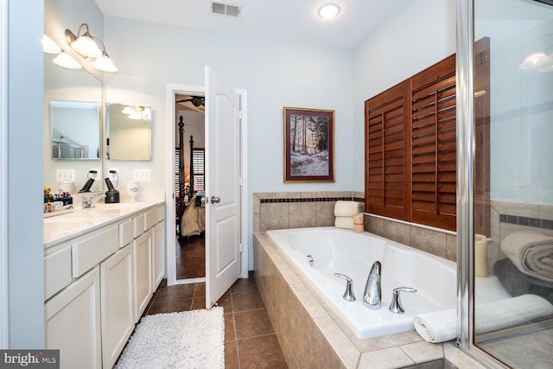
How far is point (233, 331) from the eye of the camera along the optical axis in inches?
64.2

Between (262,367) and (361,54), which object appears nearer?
(262,367)

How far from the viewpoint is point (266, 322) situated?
1734 millimetres

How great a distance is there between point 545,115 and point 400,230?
126 centimetres

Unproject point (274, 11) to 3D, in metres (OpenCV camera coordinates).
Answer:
(-0.02, -1.61, 2.18)

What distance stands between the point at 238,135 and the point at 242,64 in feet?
2.59

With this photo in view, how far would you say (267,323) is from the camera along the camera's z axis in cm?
172

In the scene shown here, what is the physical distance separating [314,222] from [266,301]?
3.60 ft

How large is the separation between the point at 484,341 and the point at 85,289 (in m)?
1.58

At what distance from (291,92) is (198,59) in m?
1.05

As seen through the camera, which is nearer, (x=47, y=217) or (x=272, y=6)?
(x=47, y=217)

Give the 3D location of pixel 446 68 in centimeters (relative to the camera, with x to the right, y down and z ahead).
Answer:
(118, -80, 162)

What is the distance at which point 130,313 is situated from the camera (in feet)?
4.85

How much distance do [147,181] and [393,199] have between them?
2.38 meters

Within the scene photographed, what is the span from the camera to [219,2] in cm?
207

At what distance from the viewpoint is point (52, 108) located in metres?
1.52

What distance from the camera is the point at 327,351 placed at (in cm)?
87

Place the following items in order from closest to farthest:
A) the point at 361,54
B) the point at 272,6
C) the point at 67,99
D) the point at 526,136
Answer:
the point at 526,136 < the point at 67,99 < the point at 272,6 < the point at 361,54

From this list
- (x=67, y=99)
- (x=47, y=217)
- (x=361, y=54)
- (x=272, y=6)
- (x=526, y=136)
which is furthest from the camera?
(x=361, y=54)

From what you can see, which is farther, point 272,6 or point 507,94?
point 272,6

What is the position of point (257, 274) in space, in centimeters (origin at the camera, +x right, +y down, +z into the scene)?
(-18, 89, 231)

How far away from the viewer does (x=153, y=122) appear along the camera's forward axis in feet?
7.72

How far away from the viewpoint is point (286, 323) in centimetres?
134
